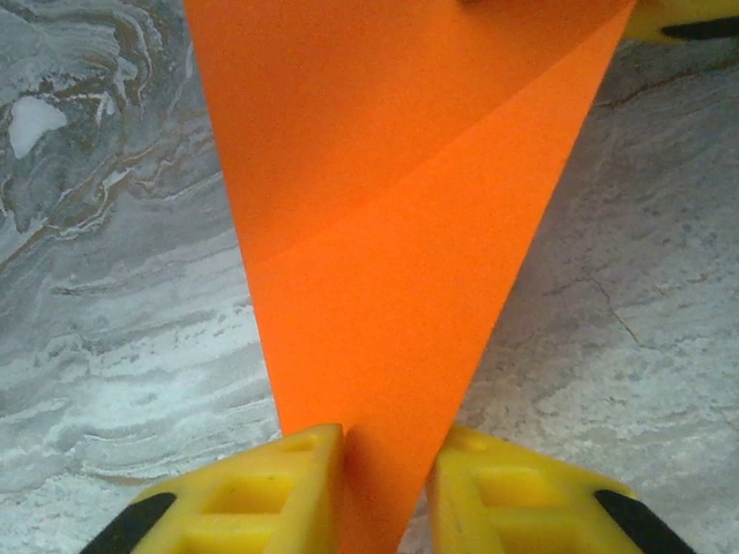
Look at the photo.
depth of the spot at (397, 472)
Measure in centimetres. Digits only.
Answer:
8.5
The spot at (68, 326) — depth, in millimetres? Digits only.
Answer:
134
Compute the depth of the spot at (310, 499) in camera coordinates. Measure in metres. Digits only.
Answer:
0.062
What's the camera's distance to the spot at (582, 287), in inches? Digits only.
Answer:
4.1
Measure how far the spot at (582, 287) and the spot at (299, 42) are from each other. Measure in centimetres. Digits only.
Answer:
9.1
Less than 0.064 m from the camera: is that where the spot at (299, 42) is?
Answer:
no
